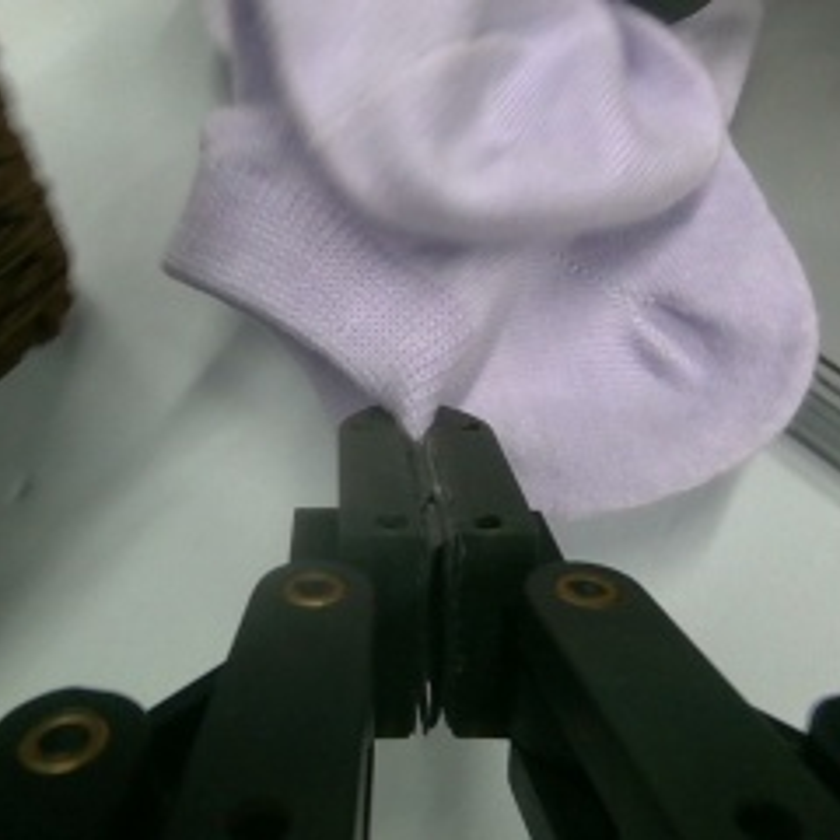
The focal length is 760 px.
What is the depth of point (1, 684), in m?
0.104
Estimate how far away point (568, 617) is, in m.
0.064
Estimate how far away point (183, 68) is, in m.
0.150
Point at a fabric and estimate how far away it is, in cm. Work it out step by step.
Position in the image: (477, 211)
Opposite edges: (169, 257), (792, 257)
Span in pixels = 792 − 169 = 623 px
Real span ≈ 8.7 cm
Distance from the camera = focal length × real span ÷ span in pixels = 760 × 8.7 ÷ 623 = 10.6 cm
